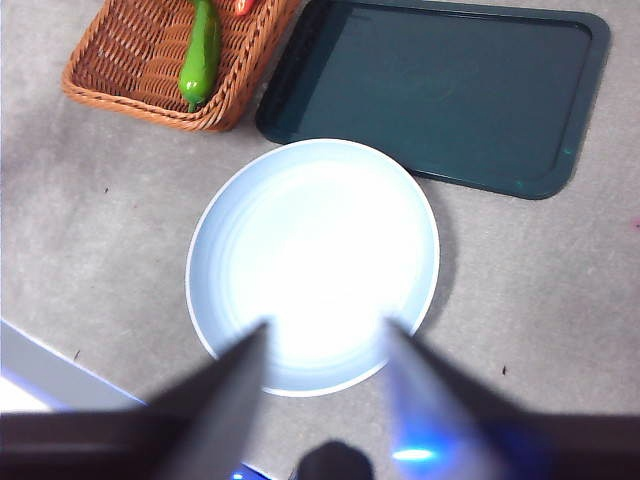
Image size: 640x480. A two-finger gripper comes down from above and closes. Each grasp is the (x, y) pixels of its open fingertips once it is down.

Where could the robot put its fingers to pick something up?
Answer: [[316, 357], [329, 419]]

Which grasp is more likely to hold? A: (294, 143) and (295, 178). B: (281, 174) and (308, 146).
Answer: A

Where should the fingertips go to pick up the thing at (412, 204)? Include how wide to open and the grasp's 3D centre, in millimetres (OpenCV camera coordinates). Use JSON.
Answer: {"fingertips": [[269, 147], [292, 185]], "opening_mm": 46, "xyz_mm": [-41, -63, 391]}

